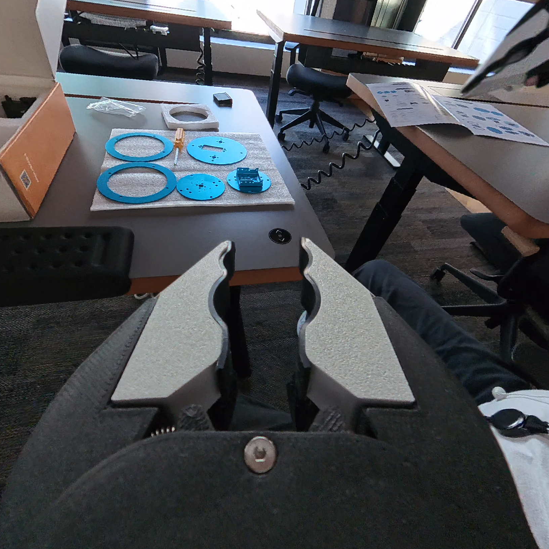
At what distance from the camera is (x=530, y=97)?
3.284ft

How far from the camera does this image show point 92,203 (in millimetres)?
389

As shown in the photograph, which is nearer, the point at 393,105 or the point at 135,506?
the point at 135,506

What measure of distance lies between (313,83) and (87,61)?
1.403 metres

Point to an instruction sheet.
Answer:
(452, 112)

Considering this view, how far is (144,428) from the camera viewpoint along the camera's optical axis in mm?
59

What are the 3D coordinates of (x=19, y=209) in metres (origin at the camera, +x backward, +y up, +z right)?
(-0.336, 0.084, -0.327)

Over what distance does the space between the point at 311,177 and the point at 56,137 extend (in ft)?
5.426

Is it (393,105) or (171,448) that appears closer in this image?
(171,448)

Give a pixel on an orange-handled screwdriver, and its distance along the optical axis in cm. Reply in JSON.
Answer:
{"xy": [178, 140], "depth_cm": 52.1}

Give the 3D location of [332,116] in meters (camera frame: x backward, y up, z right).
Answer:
(-2.749, 1.638, 0.603)

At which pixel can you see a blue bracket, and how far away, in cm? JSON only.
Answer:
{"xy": [248, 177], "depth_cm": 48.5}

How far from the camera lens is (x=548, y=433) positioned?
0.888ft

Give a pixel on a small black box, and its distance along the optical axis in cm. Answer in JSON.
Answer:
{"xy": [222, 98], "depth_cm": 72.5}

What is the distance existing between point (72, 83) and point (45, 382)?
87.7 centimetres

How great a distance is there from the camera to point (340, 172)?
6.588 feet

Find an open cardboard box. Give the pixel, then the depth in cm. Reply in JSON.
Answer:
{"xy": [34, 154], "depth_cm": 36.0}

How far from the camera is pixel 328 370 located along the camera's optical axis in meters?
0.070

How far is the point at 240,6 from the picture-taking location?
2815mm

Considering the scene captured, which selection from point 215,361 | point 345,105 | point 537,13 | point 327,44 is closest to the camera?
point 215,361

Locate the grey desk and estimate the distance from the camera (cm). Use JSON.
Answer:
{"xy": [190, 234], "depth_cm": 38.4}

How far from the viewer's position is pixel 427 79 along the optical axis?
1.653m

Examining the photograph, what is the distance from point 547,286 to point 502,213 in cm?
55.7
